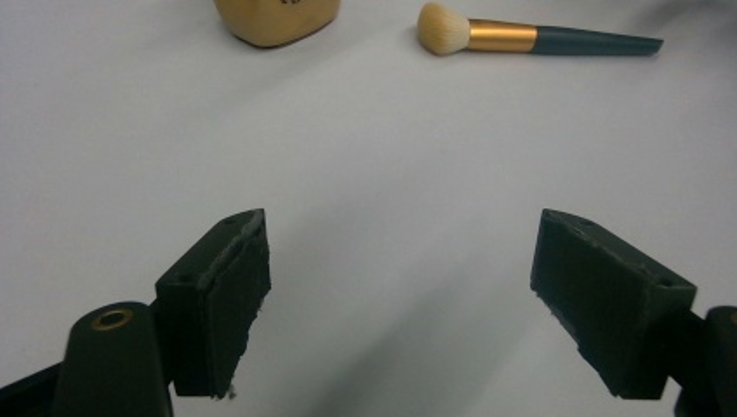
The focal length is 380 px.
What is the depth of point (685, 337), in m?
0.065
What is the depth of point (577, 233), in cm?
8.2
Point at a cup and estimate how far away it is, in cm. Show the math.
Position in the image: (277, 19)
Endpoints: (225, 24), (325, 24)
Size in pixels = 325 - 225 = 100 px
Real size ≈ 6.5 cm
Distance from the camera = focal length · real size / size in pixels = 380 · 6.5 / 100 = 24.7 cm
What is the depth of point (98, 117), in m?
0.207
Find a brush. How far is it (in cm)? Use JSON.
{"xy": [531, 37], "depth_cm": 24.6}
